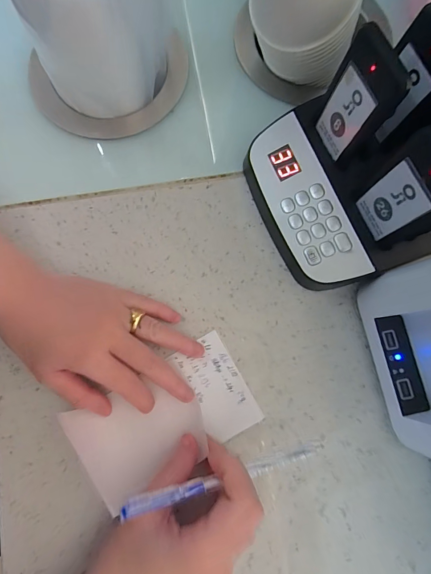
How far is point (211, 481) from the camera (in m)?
0.214
